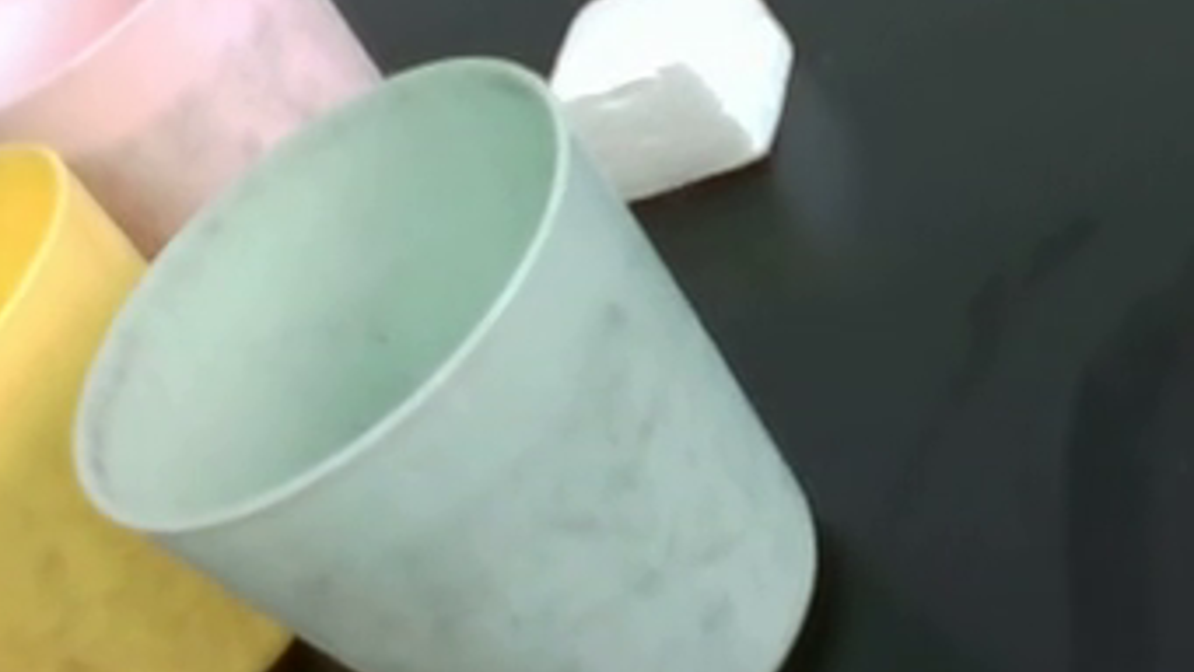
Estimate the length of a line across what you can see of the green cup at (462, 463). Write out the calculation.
Real size ≈ 6.8 cm
Edge pixels: (256, 603), (691, 309)
Size in pixels = sqrt((691 - 256)^2 + (603 - 309)^2) = 525 px
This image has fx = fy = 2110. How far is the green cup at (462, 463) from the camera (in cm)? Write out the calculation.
Distance = focal length * real size / size in pixels = 2110 * 6.8 / 525 = 27.3 cm
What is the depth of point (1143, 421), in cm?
30.0
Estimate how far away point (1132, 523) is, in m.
0.289
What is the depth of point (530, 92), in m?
0.279
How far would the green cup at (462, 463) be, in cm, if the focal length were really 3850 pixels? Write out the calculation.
Distance = focal length * real size / size in pixels = 3850 * 6.8 / 525 = 49.9 cm
